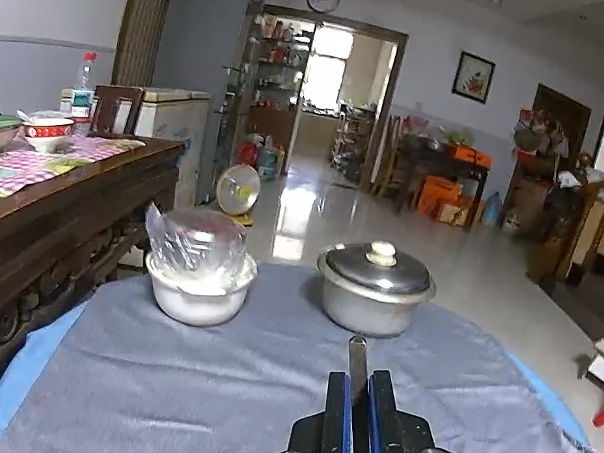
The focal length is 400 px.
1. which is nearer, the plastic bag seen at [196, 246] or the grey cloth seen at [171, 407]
the grey cloth
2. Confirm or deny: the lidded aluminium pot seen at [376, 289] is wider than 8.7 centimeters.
yes
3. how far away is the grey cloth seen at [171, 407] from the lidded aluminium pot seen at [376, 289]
~36.4 centimeters
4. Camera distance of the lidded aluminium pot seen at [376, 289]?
~64.9 centimeters
